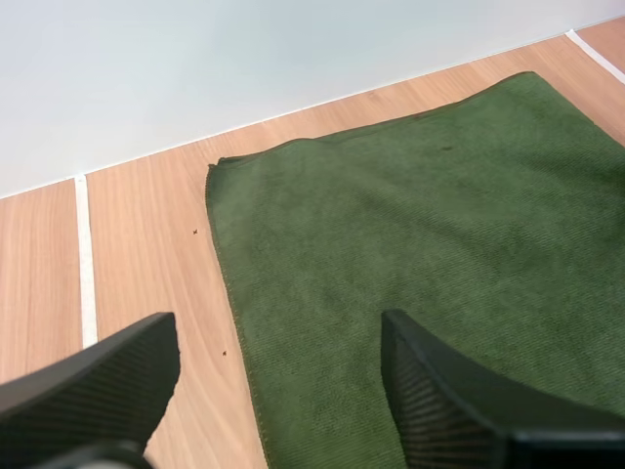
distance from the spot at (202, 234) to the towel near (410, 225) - 194mm
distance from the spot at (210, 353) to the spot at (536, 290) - 268mm
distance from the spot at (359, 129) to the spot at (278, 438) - 306mm
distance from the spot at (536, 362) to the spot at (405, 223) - 148mm
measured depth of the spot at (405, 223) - 344mm
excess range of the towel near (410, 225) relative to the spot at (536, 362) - 74mm
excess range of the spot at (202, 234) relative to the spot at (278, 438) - 96mm
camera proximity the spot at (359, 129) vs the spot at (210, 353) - the spot at (210, 353)
